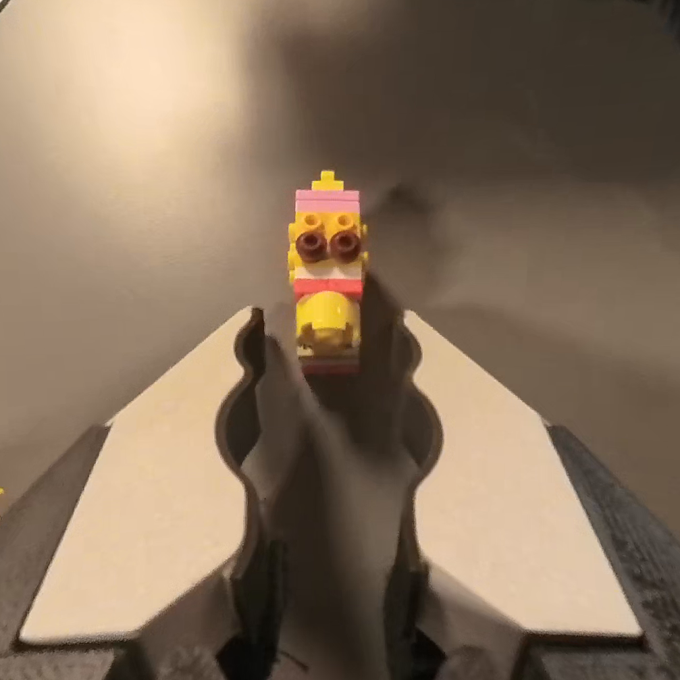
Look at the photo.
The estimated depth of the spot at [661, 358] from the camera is 15 cm.
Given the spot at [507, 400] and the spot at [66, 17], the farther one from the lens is the spot at [66, 17].
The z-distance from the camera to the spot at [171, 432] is 9 cm.
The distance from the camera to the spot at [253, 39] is 19 cm.
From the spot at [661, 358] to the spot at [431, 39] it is 13 cm.
